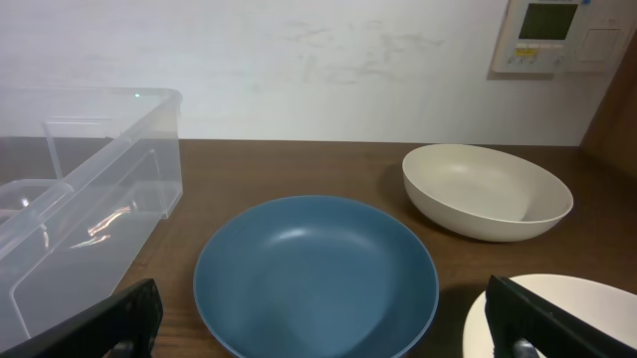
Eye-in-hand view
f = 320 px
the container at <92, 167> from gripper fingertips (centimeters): 22.1
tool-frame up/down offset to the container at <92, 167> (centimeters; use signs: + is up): -2.0
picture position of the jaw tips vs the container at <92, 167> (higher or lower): lower
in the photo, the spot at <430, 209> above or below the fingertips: above
